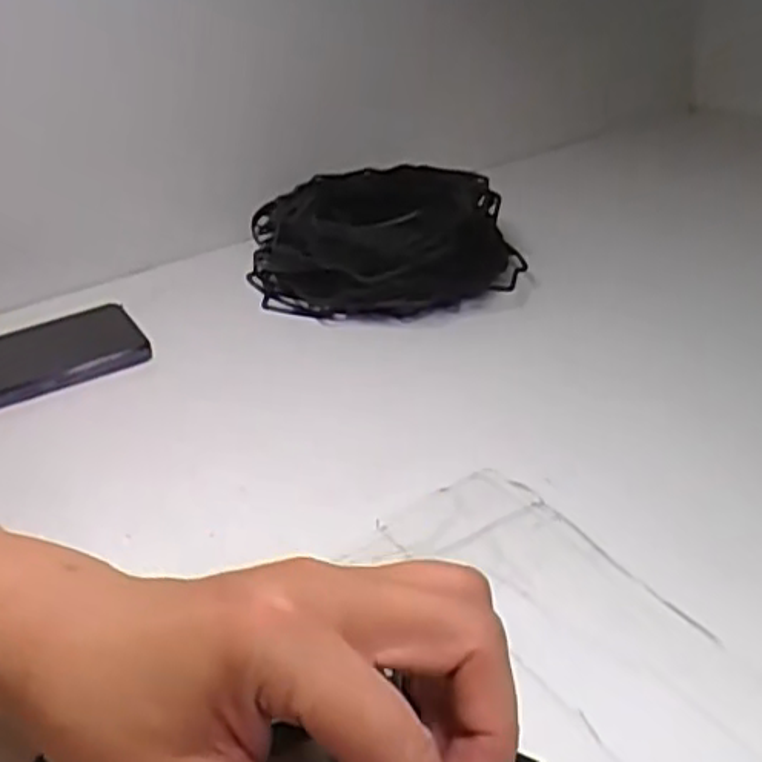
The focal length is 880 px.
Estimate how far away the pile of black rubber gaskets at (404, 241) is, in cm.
57.0
